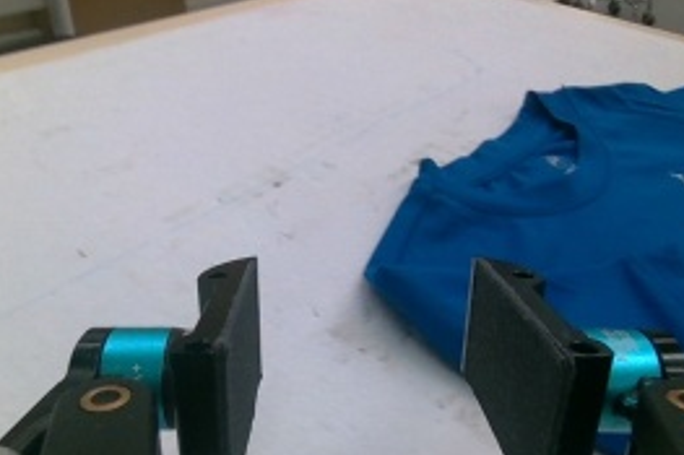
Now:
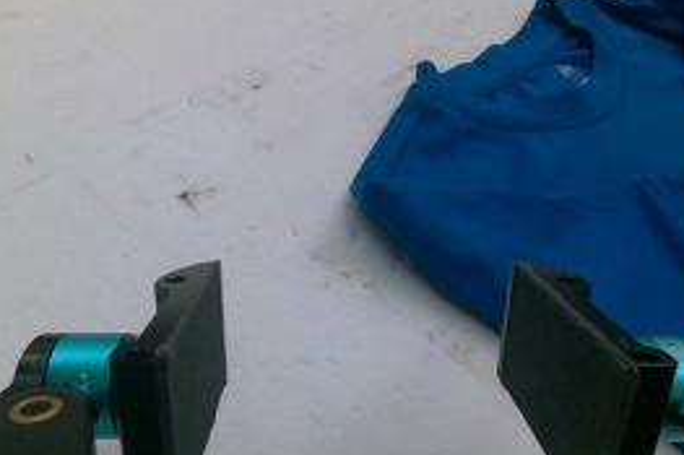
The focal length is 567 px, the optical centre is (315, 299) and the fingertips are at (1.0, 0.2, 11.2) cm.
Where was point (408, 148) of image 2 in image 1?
[414, 235]
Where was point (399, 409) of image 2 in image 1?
out of view
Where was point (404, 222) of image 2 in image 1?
[412, 303]
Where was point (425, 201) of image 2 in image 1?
[430, 283]
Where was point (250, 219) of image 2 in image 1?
[276, 302]
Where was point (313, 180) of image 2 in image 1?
[330, 266]
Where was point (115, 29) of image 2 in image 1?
[153, 138]
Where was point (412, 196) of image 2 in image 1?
[419, 278]
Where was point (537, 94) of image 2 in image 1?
[528, 183]
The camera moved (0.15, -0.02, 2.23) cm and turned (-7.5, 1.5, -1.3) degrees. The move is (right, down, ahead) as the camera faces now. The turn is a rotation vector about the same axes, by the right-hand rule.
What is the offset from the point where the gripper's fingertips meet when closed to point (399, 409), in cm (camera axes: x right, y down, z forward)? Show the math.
Same point in image 1: out of view, so can't triangulate
Depth by eye: about 14.5 cm
Right of the camera = (x - centre x) * depth / focal length = (399 - 315) * 14.5 / 567 = 2.1 cm
Down from the camera = (y - centre y) * depth / focal length = (409 - 299) * 14.5 / 567 = 2.8 cm
Offset = (right, down, depth) - fingertips = (2.1, 2.8, 14.5) - (1.0, 0.2, 11.2) = (1.1, 2.6, 3.3) cm
Between the fingers? no
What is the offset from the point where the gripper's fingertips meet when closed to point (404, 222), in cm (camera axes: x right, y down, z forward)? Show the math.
Same point in image 1: (412, 303)
Lens distortion: small
Corrected for the turn = (412, 303) rotated by (7.5, -1.5, 1.3) degrees = (398, 231)
Shift in y = 231 - 222 = 9 px, too small to triangulate
Depth by eye: about 16.7 cm
Right of the camera = (x - centre x) * depth / focal length = (404 - 315) * 16.7 / 567 = 2.6 cm
Down from the camera = (y - centre y) * depth / focal length = (222 - 299) * 16.7 / 567 = -2.3 cm
Offset = (right, down, depth) - fingertips = (2.6, -2.3, 16.7) - (1.0, 0.2, 11.2) = (1.6, -2.5, 5.5) cm
Between the fingers? no
